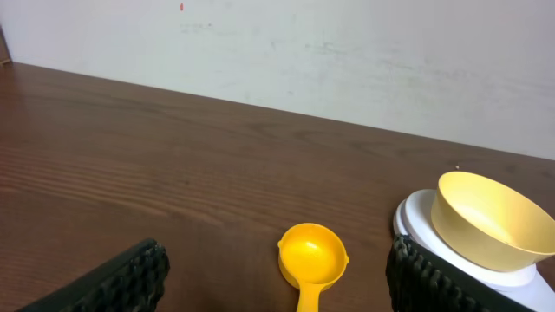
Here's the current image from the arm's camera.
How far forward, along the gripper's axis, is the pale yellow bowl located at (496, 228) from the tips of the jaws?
Still 18.8 cm.
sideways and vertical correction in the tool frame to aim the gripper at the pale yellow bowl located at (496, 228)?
The gripper should go 25.6 cm to the right and 14.9 cm down.
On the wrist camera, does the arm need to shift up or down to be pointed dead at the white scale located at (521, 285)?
The answer is down.
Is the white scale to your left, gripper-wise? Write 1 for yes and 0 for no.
0
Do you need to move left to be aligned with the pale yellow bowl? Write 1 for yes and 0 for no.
0
